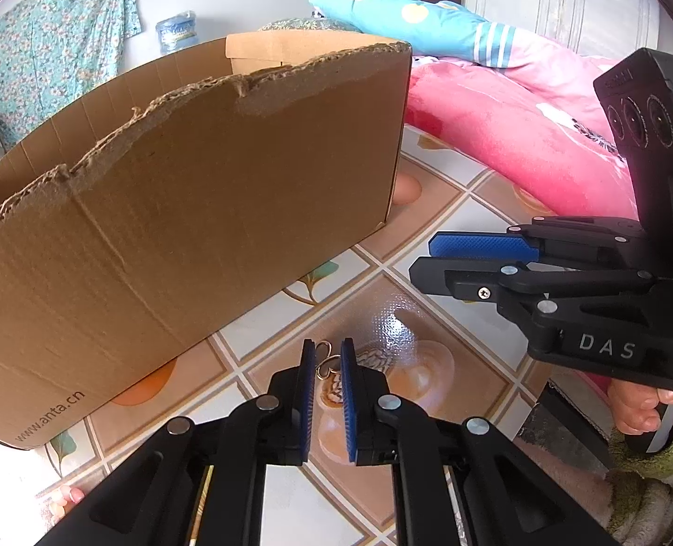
Checking: how far is the thin gold pendant located at (325, 365) from my camera right now, in centimetres? Just the number. Answer: 12.9
Assess if pixel (211, 100) is at a larger distance from the camera than pixel (519, 232). Write 1 for yes and 0 for no. Answer: 0
So how far is the box located at (177, 224) from the thin gold pendant located at (325, 365), in centimetres? Just the number. Answer: 8.8
Which sits in front relative to the camera, pixel (236, 309) or the box located at (177, 224)? Answer: box located at (177, 224)
In this photo, does pixel (410, 297) lie less than 30 cm from the point the shot was taken from? Write 1 for yes and 0 for no. Answer: 1
How far off is pixel (85, 283) from whoever took this picture, in centimetres? Just the number. Answer: 6.8
distance camera pixel (325, 275)
In centimetres, please. Just the number. Answer: 16.0
